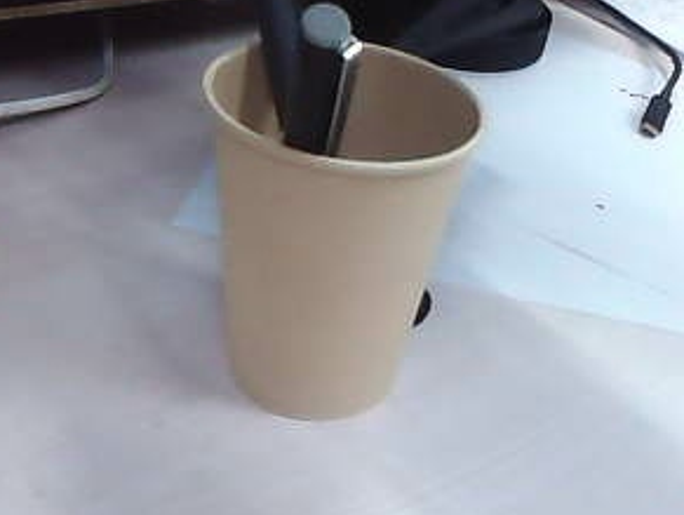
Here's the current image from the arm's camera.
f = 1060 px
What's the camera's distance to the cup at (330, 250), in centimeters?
27.5 cm, roughly.
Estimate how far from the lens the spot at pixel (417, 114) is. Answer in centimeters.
31.0 cm.
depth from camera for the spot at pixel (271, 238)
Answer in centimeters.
About 27.9 cm.
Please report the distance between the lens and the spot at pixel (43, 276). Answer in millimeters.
Depth: 359 mm.
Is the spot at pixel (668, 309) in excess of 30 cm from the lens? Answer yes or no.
yes
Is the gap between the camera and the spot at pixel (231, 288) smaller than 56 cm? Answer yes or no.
yes
